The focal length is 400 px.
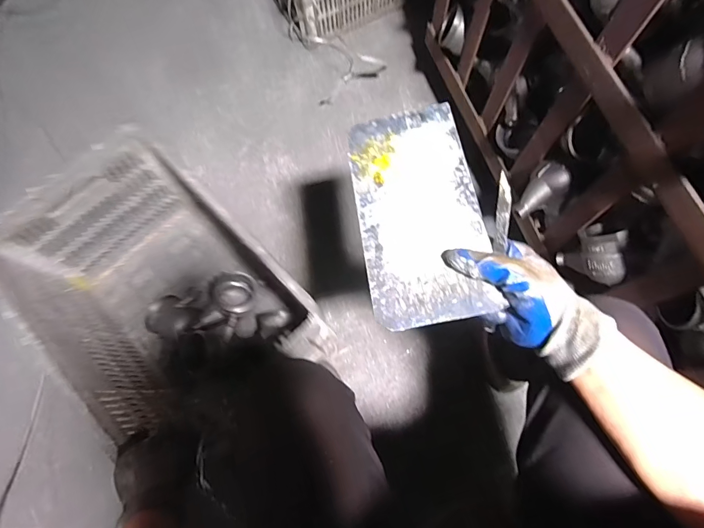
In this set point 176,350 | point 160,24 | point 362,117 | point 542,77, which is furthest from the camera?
point 160,24

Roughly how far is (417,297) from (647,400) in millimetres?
204

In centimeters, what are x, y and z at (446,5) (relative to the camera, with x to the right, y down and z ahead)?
(19.2, -51.8, 78.7)

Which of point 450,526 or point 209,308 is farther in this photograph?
point 209,308

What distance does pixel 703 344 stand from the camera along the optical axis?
0.492m

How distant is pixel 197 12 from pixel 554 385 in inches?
49.46

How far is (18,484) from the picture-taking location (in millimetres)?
761

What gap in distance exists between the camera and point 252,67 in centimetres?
104.3

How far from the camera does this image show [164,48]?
1.096m

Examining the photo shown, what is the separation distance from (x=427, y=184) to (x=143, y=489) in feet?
1.521

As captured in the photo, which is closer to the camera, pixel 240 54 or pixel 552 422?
pixel 552 422

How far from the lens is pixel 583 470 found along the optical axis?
1.165 feet

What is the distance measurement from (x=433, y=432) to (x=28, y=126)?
1163 millimetres

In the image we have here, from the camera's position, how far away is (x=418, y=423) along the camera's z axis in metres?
0.764

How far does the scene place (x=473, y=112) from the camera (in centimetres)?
81.2

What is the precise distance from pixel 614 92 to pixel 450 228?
28.2 cm

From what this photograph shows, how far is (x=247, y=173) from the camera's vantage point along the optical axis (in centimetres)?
95.1

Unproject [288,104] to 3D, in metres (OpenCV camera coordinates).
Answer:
(-0.154, -0.395, 1.000)

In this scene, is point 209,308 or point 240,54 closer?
point 209,308

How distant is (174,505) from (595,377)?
0.475 m

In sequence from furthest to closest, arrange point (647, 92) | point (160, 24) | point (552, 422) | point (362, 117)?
1. point (160, 24)
2. point (362, 117)
3. point (647, 92)
4. point (552, 422)

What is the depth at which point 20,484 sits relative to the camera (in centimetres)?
76.1

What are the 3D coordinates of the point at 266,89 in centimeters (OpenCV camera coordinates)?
(-21.2, -44.0, 102.0)
